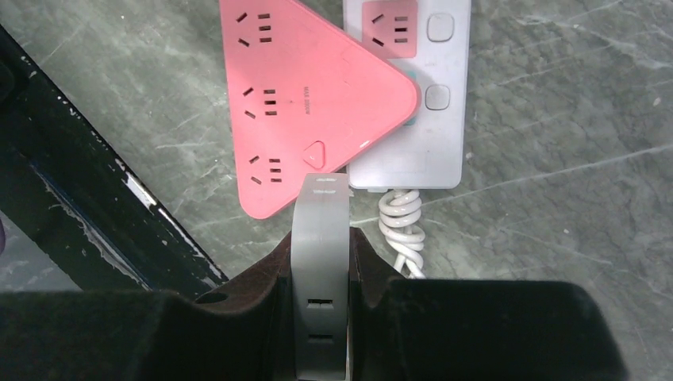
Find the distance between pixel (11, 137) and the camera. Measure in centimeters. I'd estimate 28.4 cm.
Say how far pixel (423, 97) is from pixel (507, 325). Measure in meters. About 0.207 m.
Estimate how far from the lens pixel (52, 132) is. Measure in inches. The camera is 11.1 in from pixel (52, 132).
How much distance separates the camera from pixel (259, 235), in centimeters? Its depth is about 29.0 cm.
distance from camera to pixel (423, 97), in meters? It's roughly 0.222 m from the lens.
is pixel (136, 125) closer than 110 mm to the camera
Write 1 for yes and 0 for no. 0
